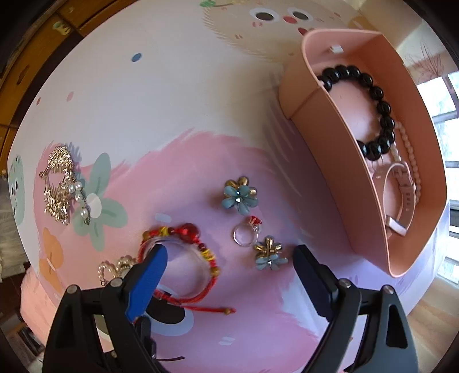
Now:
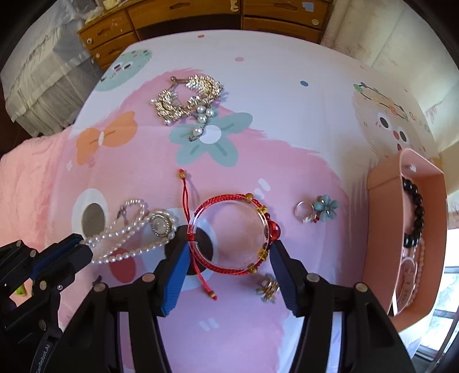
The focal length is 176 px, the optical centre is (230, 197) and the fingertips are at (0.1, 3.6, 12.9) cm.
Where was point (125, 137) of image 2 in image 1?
[60, 253]
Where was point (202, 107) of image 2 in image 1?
[71, 185]
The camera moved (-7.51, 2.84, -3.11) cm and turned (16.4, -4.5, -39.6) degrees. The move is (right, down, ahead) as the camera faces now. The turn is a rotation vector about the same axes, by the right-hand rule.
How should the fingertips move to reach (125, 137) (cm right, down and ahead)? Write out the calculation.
In image 1: (60, 253)
Lens distortion: too large to triangulate
Depth ≈ 16.0 cm
Right of the camera ≈ -11.5 cm
Down from the camera ≈ -6.6 cm
Offset = (right, down, depth) − fingertips = (-11.5, -6.6, 16.0) − (0.1, 3.6, 12.9) = (-11.6, -10.2, 3.1) cm
Is that point where the fingertips would close? no
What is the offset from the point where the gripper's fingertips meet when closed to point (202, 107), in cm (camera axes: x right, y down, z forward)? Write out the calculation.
In image 1: (71, 185)
Lens distortion: too large to triangulate
Depth ≈ 15.7 cm
Right of the camera ≈ -2.8 cm
Down from the camera ≈ -9.0 cm
Offset = (right, down, depth) − fingertips = (-2.8, -9.0, 15.7) − (0.1, 3.6, 12.9) = (-2.9, -12.6, 2.8) cm
Is that point where the fingertips would close? no
